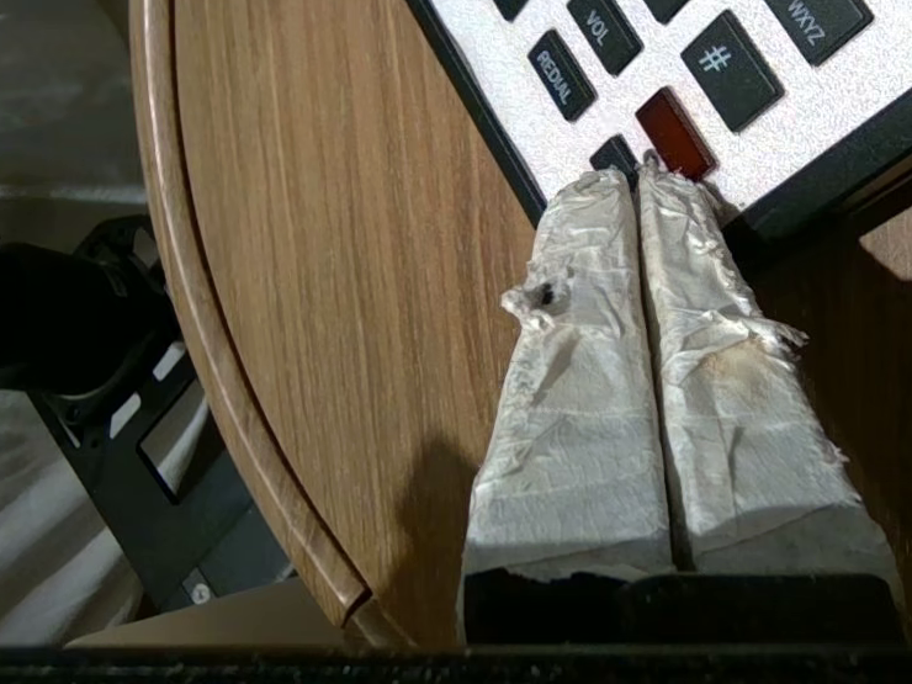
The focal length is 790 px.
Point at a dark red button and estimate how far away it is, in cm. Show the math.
Position in the image: (677, 143)
Endpoints: (650, 98), (698, 177)
Span in pixels = sqrt((698 - 650)**2 + (177 - 98)**2) = 92 px
Physical span ~ 1.4 cm
Depth = focal length * physical span / span in pixels = 790 * 1.4 / 92 = 12.0 cm
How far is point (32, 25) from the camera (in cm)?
45.2
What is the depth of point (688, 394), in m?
0.083
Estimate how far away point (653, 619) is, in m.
0.064
